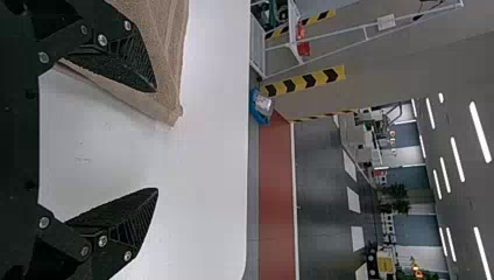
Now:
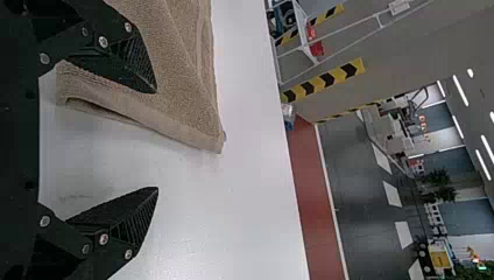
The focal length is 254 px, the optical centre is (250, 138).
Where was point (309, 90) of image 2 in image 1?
[290, 88]
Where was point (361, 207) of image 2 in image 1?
[322, 208]
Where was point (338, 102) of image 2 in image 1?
[316, 104]
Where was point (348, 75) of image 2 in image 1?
[330, 80]
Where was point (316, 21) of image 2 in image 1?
[307, 21]
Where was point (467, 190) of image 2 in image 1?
[420, 206]
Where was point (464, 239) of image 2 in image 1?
[409, 249]
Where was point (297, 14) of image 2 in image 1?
[290, 11]
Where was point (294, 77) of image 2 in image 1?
[277, 73]
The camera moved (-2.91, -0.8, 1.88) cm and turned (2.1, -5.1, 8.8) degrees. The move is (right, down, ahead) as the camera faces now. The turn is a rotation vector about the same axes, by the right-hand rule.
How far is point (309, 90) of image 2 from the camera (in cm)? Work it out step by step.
In image 1: (290, 88)
Lens distortion: small
Corrected for the turn = (290, 88) rotated by (-2.1, 5.1, -8.8) degrees = (306, 90)
Shift in x = 306 − 309 = -3 px, too small to triangulate
Depth ≈ 230.3 cm
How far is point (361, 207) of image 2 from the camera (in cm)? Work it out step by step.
In image 1: (322, 208)
Lens distortion: small
Corrected for the turn = (322, 208) rotated by (-2.1, 5.1, -8.8) degrees = (359, 206)
Shift in x = 359 − 361 = -2 px, too small to triangulate
Depth ≈ 378.4 cm
